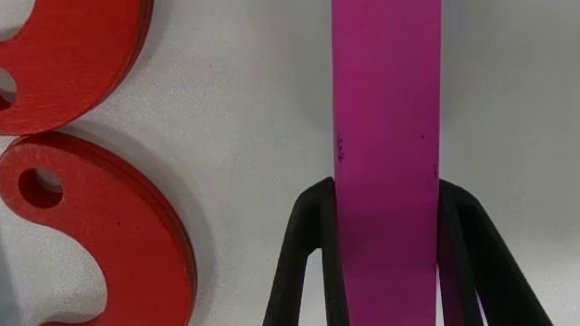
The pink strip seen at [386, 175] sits 109 mm from the camera.
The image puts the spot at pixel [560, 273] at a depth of 140 mm.
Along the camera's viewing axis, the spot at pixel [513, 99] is 128 mm out.
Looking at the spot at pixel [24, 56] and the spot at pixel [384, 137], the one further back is the spot at pixel [24, 56].
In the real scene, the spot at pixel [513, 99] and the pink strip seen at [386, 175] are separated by 40 mm, point to point.
